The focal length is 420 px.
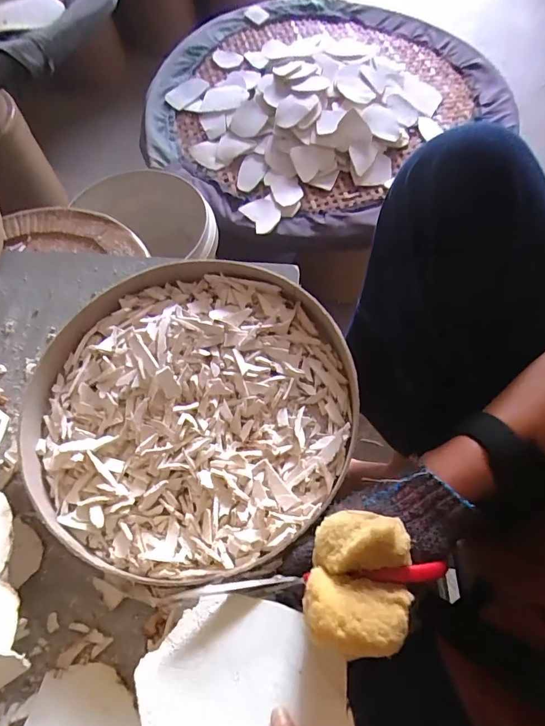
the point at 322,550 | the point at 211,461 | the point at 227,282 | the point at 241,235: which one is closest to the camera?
the point at 322,550

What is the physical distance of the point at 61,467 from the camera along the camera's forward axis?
1.242 feet

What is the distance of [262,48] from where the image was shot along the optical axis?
1011mm

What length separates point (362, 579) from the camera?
0.25 m

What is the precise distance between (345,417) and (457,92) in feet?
2.95

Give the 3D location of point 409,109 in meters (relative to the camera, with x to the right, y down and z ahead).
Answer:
(0.282, -0.522, 0.859)

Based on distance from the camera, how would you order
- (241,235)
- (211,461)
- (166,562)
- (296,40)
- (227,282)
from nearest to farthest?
(166,562)
(211,461)
(227,282)
(241,235)
(296,40)

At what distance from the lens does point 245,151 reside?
0.90 meters

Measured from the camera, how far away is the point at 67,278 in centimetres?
49.6

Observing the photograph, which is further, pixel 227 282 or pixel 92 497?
pixel 227 282

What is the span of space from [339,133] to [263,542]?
78.6 cm

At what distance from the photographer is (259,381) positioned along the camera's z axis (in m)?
0.40

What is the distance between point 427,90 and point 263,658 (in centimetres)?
106.2

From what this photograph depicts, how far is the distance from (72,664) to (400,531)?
0.917ft

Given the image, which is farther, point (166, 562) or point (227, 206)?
point (227, 206)

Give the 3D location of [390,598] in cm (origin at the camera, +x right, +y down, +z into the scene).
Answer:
(6.8, 13.7, 24.0)

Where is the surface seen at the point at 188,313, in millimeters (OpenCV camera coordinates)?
(-87, -51, 434)

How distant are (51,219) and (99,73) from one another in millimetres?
1034

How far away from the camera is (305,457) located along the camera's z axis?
387 mm

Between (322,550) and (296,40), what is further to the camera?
(296,40)

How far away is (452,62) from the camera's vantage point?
91.9 centimetres

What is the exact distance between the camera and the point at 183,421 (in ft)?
1.25

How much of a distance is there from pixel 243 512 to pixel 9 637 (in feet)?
0.58
